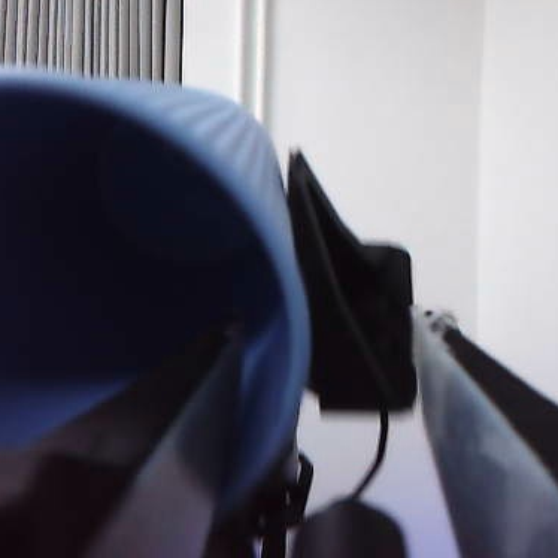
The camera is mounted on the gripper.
If a plate must go to the right of both the ribbed blue cup @ [29, 258] and the black block @ [357, 305] in the image, which one must it go beside, the ribbed blue cup @ [29, 258] or the black block @ [357, 305]?
the black block
From the camera's view, which side of the ribbed blue cup @ [29, 258] should I push, left or right, to slide it toward the black block @ [357, 305]?
left
